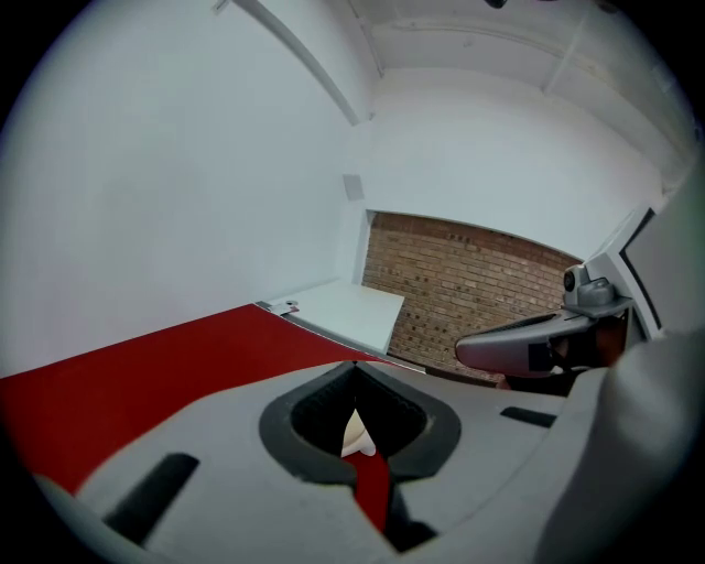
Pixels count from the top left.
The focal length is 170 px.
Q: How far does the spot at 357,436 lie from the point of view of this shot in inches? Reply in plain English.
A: Close to 9.9 in.
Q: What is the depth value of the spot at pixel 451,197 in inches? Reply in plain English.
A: About 46.1 in.
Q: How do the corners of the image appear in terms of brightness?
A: Dark, with heavy vignetting.
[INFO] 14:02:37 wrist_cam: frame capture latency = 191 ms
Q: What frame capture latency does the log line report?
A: The log line reports a frame capture latency of 191 ms.
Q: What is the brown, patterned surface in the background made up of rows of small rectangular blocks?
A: It is a brick wall.
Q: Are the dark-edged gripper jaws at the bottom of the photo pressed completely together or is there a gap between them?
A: There is a gap between them.
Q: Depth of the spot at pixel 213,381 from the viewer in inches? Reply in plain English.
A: 12.2 in or so.
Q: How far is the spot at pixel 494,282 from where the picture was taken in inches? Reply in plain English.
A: Roughly 48.8 in.
